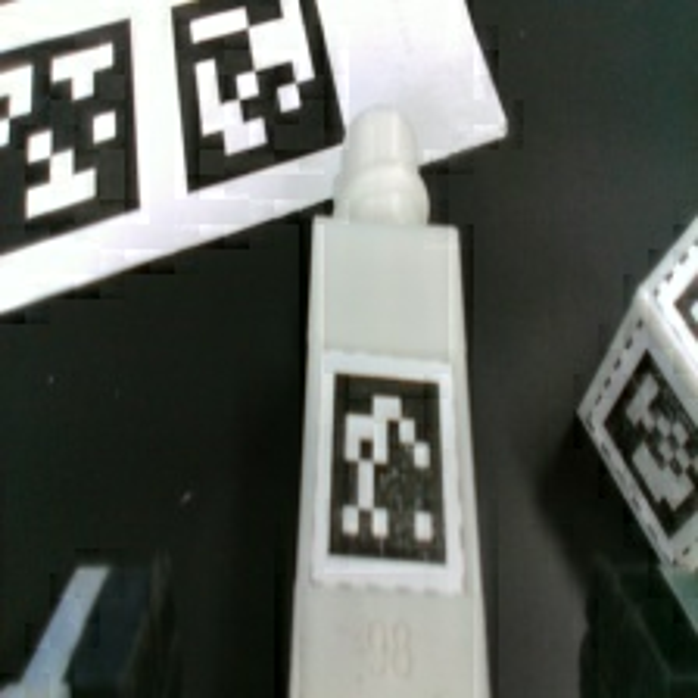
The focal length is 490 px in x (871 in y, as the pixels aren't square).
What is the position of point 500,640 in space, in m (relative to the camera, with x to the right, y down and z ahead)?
(0.032, 0.037, 0.109)

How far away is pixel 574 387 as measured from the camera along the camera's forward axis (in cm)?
12.9

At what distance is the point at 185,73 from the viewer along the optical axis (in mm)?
158

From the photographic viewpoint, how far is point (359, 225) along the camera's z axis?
0.104m

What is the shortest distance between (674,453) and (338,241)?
0.076 metres

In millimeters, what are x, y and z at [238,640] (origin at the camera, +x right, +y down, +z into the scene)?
(-25, 36, 107)

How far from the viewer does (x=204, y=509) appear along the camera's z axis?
0.115 m

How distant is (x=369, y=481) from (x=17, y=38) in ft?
0.494

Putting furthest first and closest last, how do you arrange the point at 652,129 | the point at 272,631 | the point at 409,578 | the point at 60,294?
the point at 652,129 > the point at 60,294 > the point at 272,631 > the point at 409,578

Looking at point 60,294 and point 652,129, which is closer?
point 60,294

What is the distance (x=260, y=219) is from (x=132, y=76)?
53 mm

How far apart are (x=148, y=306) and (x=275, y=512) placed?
0.049m

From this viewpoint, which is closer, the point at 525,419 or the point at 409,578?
the point at 409,578

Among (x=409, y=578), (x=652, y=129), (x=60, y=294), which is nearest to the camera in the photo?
(x=409, y=578)

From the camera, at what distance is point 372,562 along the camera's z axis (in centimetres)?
8.3

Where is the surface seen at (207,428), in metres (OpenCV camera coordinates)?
(-0.036, 0.012, 0.121)

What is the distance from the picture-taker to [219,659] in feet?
0.346

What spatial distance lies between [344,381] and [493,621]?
0.048 metres

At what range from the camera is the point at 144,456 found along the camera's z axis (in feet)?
0.389

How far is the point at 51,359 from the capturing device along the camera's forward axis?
125mm

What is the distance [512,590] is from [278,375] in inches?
2.49

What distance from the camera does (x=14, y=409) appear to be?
12.1cm

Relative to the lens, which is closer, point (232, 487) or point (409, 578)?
point (409, 578)
